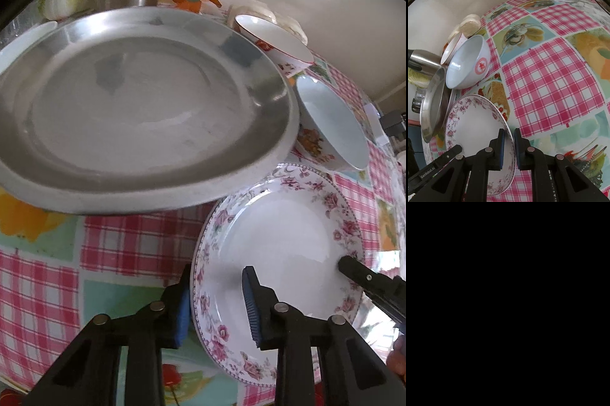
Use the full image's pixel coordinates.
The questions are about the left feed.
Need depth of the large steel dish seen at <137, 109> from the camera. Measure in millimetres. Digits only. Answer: 115
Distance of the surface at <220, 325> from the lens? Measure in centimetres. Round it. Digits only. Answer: 11
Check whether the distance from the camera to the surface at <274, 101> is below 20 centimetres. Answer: yes
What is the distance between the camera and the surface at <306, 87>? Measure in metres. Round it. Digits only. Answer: 0.16
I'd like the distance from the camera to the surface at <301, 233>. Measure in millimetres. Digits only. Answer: 150
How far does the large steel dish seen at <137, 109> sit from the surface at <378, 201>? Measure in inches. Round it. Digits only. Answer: 14
